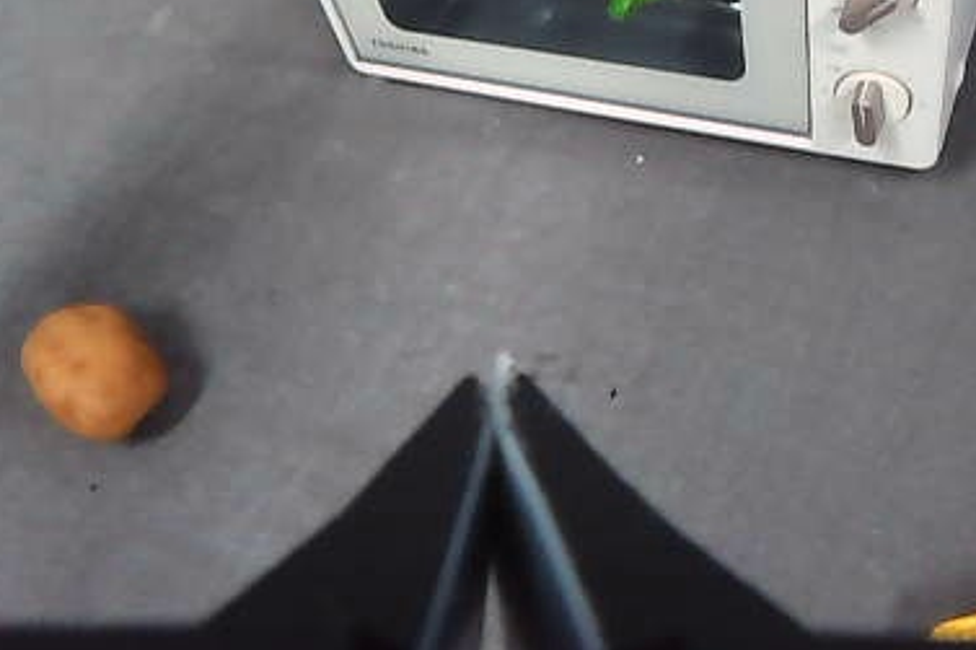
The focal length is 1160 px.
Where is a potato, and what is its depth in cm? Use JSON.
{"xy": [94, 371], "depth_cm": 60.8}
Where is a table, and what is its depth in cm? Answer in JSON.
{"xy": [301, 234], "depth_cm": 70.4}
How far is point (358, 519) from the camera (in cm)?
9.4
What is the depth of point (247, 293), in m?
0.68
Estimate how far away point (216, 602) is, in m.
0.57
